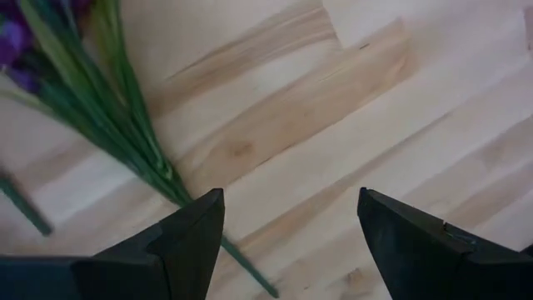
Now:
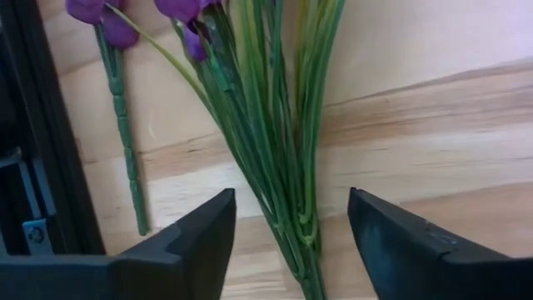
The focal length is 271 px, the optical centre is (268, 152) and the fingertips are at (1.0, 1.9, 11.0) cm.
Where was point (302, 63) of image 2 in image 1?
[117, 72]
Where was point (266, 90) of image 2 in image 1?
[98, 96]
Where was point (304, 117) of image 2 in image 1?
[132, 105]
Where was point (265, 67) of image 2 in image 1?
[90, 82]
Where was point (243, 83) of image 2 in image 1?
[78, 96]
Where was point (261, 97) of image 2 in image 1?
[97, 101]
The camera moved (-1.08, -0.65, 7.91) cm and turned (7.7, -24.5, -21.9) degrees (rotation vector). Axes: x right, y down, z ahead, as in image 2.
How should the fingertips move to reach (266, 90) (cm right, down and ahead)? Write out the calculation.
In image 1: (98, 96)
Lens distortion: small, but the parallax is too slight for a reliable depth
Estimated depth ≈ 10.4 cm
Right of the camera = (x − centre x) × depth / focal length = (266 − 268) × 10.4 / 271 = -0.1 cm
Down from the camera = (y − centre y) × depth / focal length = (90 − 152) × 10.4 / 271 = -2.4 cm
Offset = (right, down, depth) − fingertips = (-0.1, -2.4, 10.4) − (1.0, 1.9, 11.0) = (-1.1, -4.3, -0.6) cm
Between the fingers? no
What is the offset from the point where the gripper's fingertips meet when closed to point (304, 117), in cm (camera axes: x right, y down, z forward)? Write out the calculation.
In image 1: (132, 105)
Lens distortion: small, but the parallax is too slight for a reliable depth
Estimated depth ≈ 10.9 cm
Right of the camera = (x − centre x) × depth / focal length = (304 − 268) × 10.9 / 271 = 1.4 cm
Down from the camera = (y − centre y) × depth / focal length = (117 − 152) × 10.9 / 271 = -1.4 cm
Offset = (right, down, depth) − fingertips = (1.4, -1.4, 10.9) − (1.0, 1.9, 11.0) = (0.4, -3.3, -0.1) cm
Between the fingers? no
